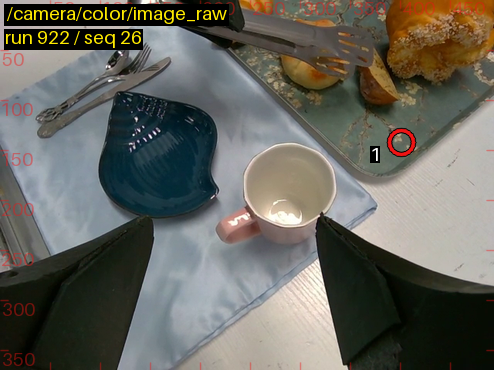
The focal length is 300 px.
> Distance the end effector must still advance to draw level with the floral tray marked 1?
21.7 cm
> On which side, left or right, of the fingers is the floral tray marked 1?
right
